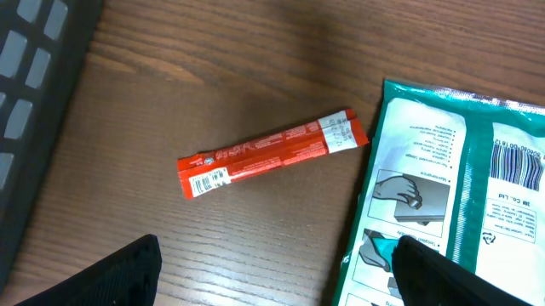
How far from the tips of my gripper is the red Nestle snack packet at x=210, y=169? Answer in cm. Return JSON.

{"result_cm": 14.5}

